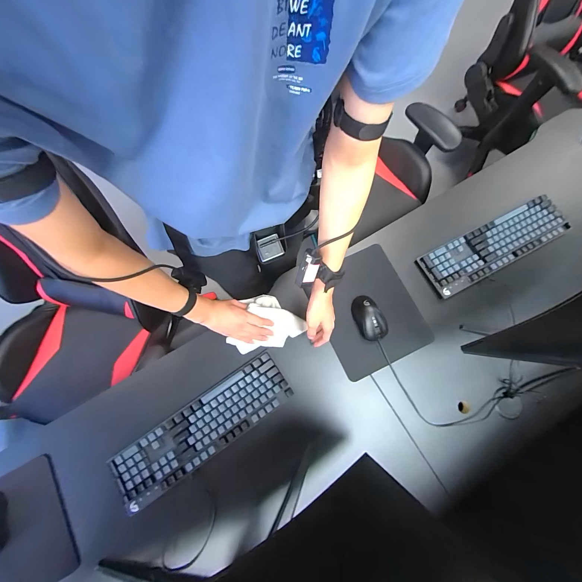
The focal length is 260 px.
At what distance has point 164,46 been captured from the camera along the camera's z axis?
0.605ft

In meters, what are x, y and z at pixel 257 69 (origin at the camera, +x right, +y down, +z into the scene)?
(-0.027, -0.177, 0.210)

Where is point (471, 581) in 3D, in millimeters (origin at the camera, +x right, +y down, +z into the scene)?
(383, 617, 555)

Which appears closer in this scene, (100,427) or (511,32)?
(100,427)

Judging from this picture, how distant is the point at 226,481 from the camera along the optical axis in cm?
61.3

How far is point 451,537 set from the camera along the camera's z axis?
61.9 centimetres

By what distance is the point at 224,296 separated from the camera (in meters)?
1.016

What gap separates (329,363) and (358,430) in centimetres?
16.6

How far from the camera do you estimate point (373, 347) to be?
0.673 m

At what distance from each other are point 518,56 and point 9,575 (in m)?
2.279

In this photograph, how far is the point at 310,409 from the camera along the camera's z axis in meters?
0.656

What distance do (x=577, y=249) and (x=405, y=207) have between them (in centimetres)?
54.6

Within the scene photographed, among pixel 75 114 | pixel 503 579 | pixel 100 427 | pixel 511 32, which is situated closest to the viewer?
pixel 75 114

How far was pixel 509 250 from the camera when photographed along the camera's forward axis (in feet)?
2.327

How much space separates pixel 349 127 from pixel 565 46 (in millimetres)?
1644

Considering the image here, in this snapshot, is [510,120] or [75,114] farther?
[510,120]

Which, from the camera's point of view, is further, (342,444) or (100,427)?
(100,427)

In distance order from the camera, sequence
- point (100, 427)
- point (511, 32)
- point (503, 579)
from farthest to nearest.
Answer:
1. point (511, 32)
2. point (100, 427)
3. point (503, 579)

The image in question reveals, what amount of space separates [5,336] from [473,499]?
59.60 inches

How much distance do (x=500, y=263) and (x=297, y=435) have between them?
2.300 ft

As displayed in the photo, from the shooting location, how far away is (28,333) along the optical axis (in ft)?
3.162

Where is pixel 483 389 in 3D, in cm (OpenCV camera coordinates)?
(47.5, 24.3, 64.6)

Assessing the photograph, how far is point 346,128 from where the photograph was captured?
319mm
